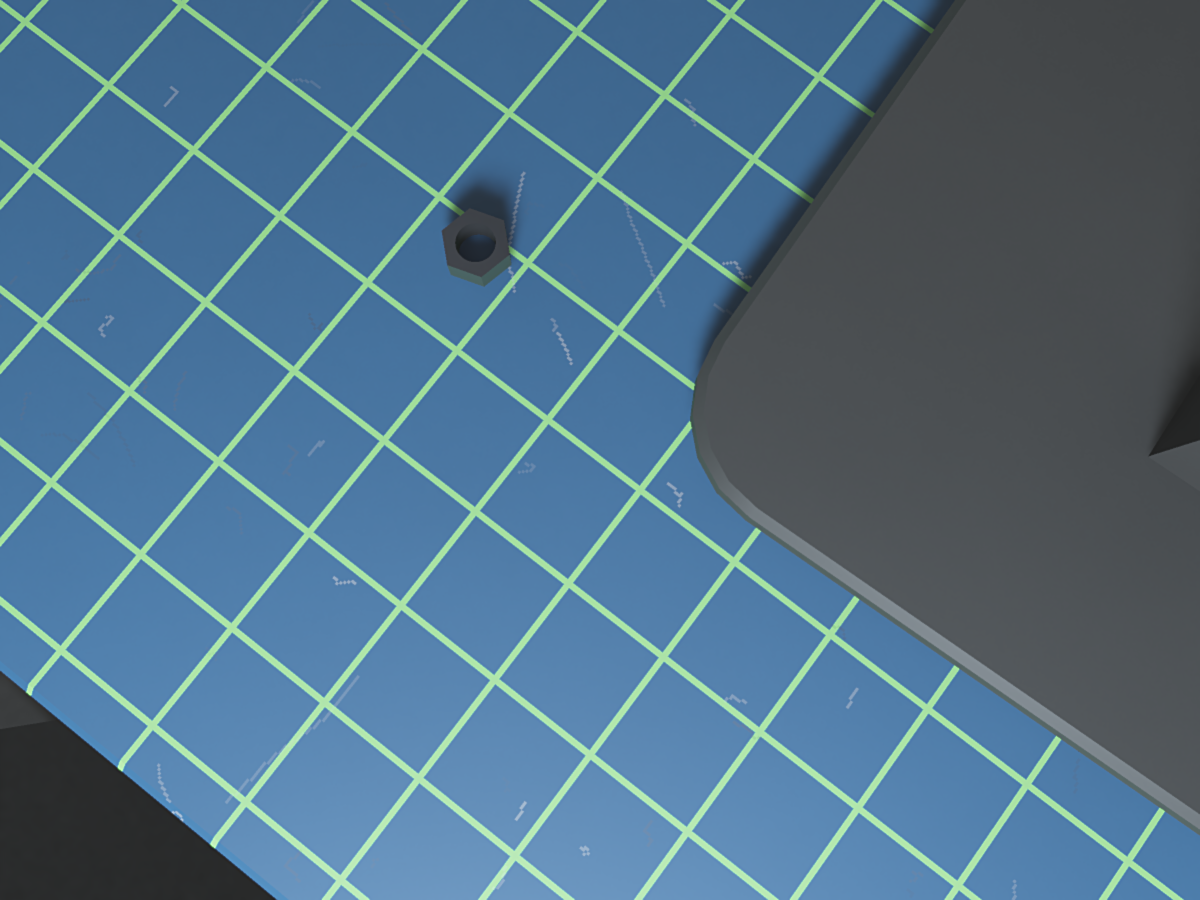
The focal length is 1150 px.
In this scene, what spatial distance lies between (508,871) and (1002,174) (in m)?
0.170

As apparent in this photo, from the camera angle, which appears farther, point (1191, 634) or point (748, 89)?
point (748, 89)

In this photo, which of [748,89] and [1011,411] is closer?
[1011,411]

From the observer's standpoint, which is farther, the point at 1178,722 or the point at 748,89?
the point at 748,89

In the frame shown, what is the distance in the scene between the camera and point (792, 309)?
0.749 ft

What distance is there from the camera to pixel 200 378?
0.235 metres

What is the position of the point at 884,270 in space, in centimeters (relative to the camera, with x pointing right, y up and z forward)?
(5.7, 3.6, 23.0)

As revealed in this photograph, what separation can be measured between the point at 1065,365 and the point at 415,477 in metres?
0.131

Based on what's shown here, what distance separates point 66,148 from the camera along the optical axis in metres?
0.242

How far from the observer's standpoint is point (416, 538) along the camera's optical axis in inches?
9.06

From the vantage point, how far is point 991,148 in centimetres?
23.4

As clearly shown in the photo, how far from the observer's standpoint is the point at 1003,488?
223 millimetres

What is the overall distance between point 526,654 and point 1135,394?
13.1 cm

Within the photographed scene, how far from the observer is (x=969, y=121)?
0.235m

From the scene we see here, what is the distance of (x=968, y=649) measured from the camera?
8.59 inches

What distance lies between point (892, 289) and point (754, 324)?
0.029 m

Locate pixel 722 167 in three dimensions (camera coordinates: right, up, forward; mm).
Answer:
(26, 60, 243)
